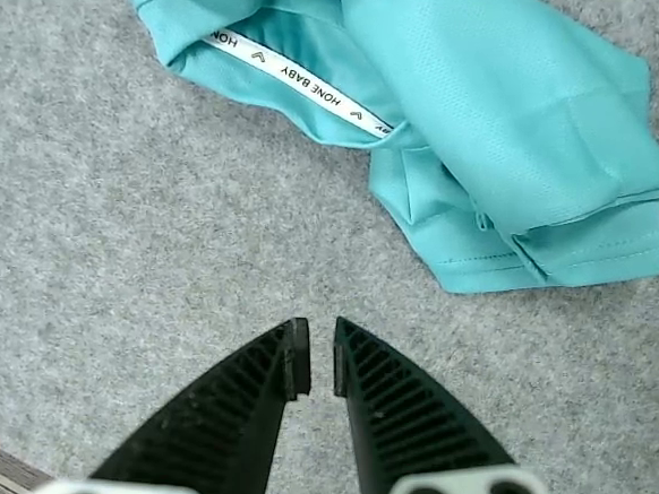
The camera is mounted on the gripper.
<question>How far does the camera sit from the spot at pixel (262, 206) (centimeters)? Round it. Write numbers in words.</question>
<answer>Twenty-five centimetres.</answer>
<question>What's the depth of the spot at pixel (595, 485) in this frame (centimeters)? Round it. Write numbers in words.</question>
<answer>Twenty-seven centimetres.</answer>
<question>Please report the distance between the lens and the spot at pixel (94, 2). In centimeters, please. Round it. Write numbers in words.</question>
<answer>Twenty-three centimetres.</answer>
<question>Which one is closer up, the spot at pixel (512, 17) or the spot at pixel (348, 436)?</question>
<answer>The spot at pixel (512, 17).</answer>
